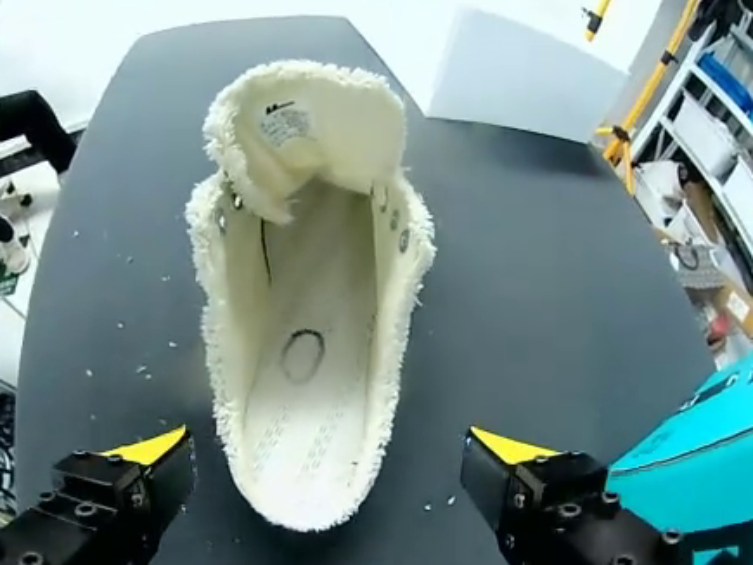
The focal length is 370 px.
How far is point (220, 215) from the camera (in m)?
0.138
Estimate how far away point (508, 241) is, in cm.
27.9
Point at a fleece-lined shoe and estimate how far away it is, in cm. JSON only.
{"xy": [307, 295], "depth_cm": 21.9}
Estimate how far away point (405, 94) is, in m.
0.380
